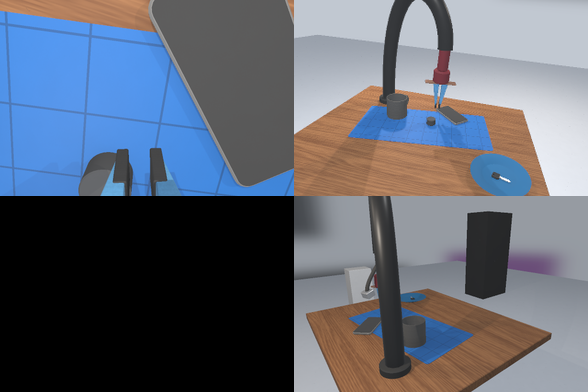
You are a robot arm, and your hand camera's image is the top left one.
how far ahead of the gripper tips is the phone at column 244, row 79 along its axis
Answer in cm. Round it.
4 centimeters.

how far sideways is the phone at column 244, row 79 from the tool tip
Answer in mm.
Right 68 millimeters.

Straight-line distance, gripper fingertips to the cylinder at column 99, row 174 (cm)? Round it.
5 centimeters.

